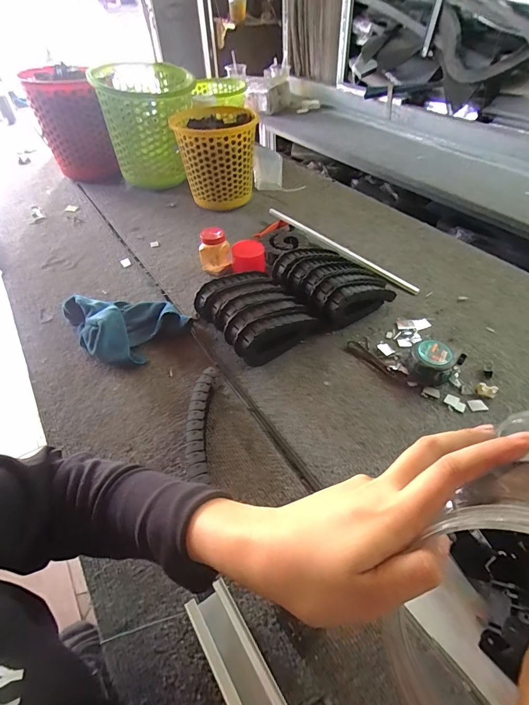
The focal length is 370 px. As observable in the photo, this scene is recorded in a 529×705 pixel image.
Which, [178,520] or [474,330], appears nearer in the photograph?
[178,520]

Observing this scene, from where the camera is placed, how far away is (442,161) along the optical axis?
4.291 ft

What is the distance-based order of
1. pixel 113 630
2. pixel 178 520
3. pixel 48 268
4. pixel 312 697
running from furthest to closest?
pixel 48 268, pixel 113 630, pixel 312 697, pixel 178 520

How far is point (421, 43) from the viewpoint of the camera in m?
1.43

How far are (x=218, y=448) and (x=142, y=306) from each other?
11.61 inches

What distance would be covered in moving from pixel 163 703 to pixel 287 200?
0.96 m

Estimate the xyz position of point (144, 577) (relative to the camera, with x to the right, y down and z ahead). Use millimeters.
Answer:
(-124, 233, 381)

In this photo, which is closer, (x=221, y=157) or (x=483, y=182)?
(x=221, y=157)

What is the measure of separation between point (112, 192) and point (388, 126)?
1296 mm

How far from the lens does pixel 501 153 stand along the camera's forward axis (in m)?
1.37

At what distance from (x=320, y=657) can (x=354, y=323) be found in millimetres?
450

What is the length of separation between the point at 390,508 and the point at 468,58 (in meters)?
1.73

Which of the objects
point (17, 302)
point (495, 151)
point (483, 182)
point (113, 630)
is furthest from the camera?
point (495, 151)

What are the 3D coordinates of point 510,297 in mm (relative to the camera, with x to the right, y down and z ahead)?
(448, -101, 670)

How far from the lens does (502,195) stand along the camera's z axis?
1.19 metres

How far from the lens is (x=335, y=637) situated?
1.128 feet

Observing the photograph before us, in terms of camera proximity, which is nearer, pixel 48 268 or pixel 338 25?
pixel 48 268

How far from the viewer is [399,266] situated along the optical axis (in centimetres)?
74.5

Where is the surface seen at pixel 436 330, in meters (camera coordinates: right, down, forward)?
(0.286, -0.036, 0.611)

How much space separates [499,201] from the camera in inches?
46.66

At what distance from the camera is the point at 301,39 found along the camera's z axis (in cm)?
166.1

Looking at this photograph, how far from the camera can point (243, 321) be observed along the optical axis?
54.2 centimetres

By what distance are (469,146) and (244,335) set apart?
146.0 cm
